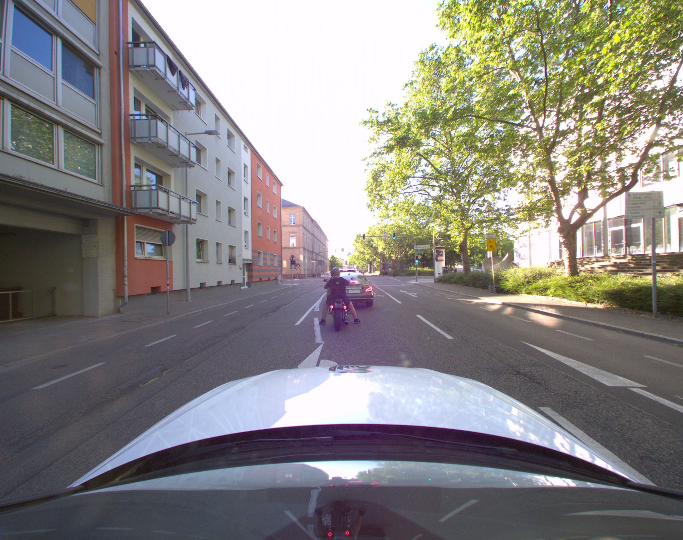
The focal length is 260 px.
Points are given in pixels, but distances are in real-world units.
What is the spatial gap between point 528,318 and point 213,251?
16333mm

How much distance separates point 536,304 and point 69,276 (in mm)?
17333

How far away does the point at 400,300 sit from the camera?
41.4ft

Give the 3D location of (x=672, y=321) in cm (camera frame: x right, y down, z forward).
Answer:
(848, 135, 663)

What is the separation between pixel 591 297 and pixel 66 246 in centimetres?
1903

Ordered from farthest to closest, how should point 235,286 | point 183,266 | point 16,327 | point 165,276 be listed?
1. point 235,286
2. point 183,266
3. point 165,276
4. point 16,327

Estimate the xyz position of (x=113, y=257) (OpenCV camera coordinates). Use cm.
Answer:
(-856, -39, 939)

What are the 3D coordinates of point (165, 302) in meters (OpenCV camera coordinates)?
(-8.51, 1.60, 12.03)

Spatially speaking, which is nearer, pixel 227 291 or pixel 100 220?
pixel 100 220

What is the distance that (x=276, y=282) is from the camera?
29971 mm

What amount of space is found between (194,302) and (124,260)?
4076mm

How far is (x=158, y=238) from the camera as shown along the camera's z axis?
1185 cm

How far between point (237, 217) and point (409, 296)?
13.9 m

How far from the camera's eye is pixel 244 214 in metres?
21.0

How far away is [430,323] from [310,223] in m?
53.7

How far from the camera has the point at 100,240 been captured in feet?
29.4

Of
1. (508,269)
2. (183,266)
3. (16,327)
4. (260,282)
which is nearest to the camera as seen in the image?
(16,327)

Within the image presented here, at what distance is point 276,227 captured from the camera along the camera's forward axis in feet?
97.6

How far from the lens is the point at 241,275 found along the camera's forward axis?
20024 millimetres

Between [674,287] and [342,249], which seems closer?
[674,287]

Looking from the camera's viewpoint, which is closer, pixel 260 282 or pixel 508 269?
pixel 508 269

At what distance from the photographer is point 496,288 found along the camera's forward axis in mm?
14653

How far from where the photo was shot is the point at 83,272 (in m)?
9.08
